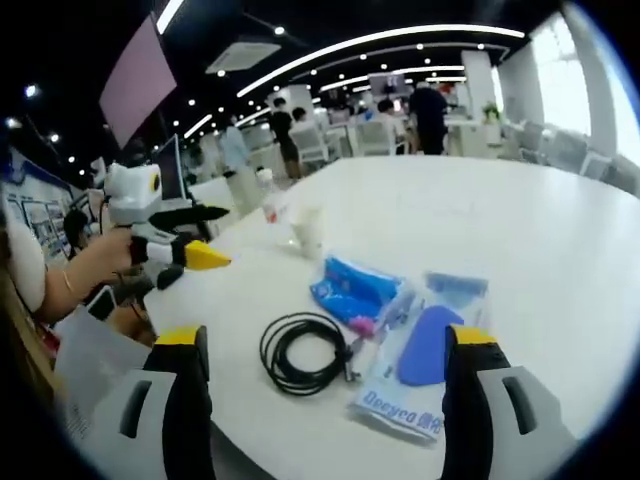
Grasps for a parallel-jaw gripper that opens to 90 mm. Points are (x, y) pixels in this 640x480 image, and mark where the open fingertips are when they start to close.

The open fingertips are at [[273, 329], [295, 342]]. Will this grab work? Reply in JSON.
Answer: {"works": true}

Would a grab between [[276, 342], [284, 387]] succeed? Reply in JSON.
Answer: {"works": false, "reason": "too_narrow"}

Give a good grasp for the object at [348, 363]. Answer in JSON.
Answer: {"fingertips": [[263, 376], [300, 358]]}

